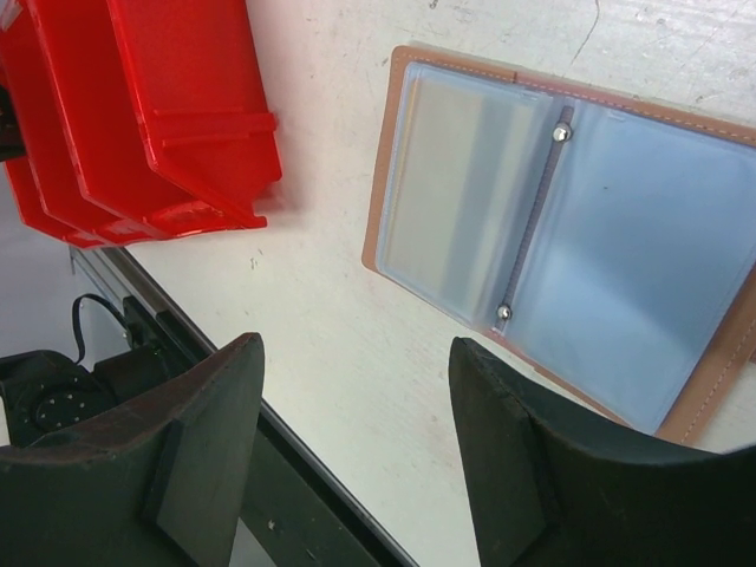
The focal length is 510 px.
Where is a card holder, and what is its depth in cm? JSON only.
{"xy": [579, 213], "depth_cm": 17.6}
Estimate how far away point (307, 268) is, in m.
0.311
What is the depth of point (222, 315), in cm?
41.3
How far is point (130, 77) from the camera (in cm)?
23.7
